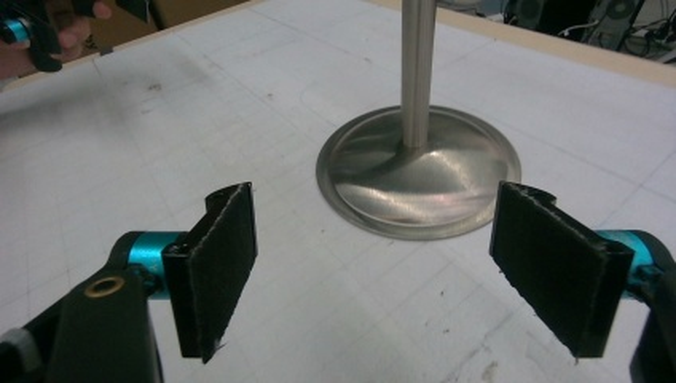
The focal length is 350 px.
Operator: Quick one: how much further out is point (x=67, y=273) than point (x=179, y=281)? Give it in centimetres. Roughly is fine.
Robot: 16 centimetres
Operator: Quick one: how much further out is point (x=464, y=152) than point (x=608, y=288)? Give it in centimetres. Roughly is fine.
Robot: 19 centimetres
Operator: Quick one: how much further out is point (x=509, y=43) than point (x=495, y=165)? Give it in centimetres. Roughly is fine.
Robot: 14 centimetres
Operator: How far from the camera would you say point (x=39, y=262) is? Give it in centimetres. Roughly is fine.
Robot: 24 centimetres
